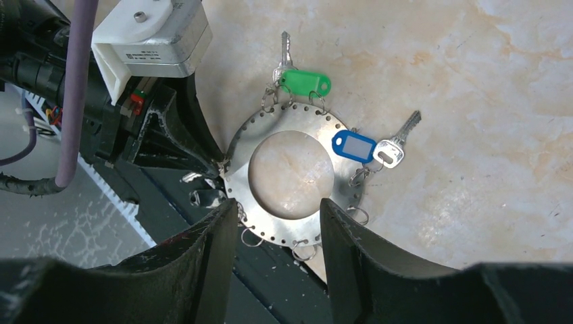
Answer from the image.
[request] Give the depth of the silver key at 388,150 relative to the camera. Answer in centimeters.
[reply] ~25.4 centimeters
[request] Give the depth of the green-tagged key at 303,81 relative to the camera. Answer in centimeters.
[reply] ~27.0 centimeters
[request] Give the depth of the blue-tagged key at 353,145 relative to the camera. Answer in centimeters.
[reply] ~25.3 centimeters
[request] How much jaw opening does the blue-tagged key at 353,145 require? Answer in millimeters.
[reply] ~22 millimeters
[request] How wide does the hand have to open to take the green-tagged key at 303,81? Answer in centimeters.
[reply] ~2.1 centimeters
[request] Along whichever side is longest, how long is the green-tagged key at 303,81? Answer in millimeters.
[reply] ~49 millimeters
